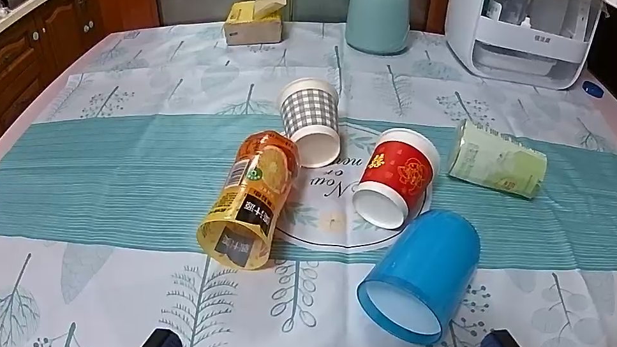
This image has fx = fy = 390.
how far is it the box located at (256, 21) to the blue cup located at (411, 295)
A) 56.8 centimeters
B) 120.0 centimeters

A

How far should the jaws open to grab the blue cup located at (411, 295)?
A) 18.6 centimeters
B) 11.3 centimeters
C) 6.9 centimeters
D) 30.7 centimeters

C

please estimate depth for the blue cup located at (411, 295)
A) 26.6 centimeters
B) 13.4 centimeters

A

